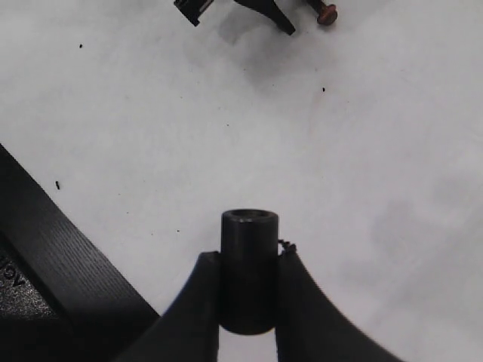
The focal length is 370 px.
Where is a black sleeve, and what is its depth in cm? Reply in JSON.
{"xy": [249, 234], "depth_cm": 10.5}
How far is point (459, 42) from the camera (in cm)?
34.8
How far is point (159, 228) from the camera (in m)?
0.34
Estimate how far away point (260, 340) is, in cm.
32.3
